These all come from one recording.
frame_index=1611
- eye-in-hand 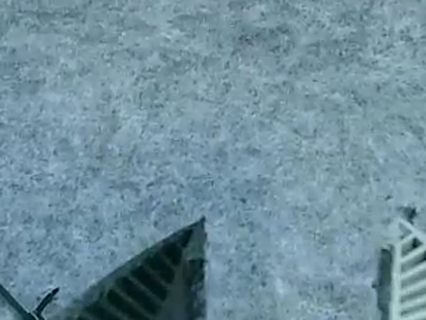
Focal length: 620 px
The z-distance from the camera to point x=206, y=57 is 19.2 centimeters.
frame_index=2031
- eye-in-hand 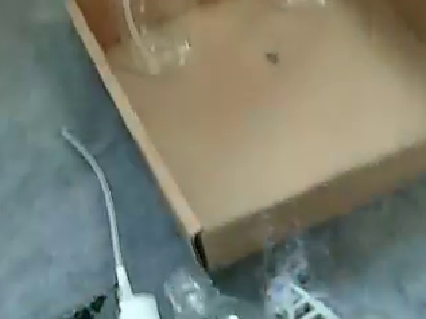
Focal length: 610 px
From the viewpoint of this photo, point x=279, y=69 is 31.3 centimeters away.
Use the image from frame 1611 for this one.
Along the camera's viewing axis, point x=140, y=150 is 18.7 centimeters out.
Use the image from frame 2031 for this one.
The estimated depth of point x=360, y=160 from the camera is 23.7 centimeters.
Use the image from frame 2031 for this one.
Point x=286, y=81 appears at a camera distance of 30.9 centimeters.
